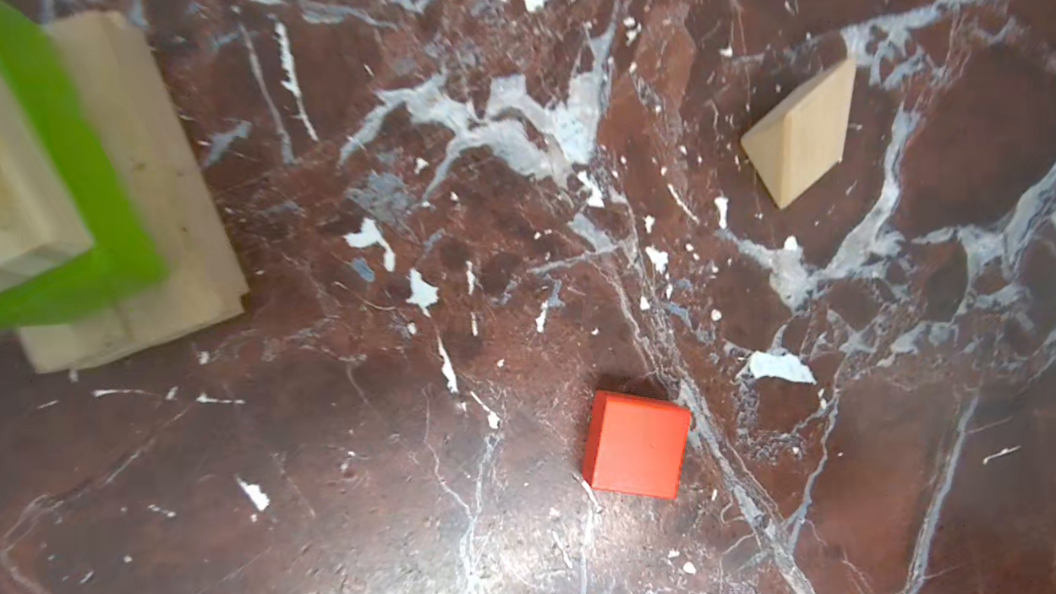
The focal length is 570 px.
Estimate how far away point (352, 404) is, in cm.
19.1
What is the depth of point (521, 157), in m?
0.19
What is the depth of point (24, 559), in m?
0.18
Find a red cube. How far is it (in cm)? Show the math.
Location: (638, 430)
Opposite edges: (587, 438), (683, 454)
Apparent span = √((683 − 587)² + (454 − 438)²) = 97 px
Actual span ≈ 3.3 cm
Distance from the camera = focal length × actual span ÷ apparent span = 570 × 3.3 ÷ 97 = 19.4 cm
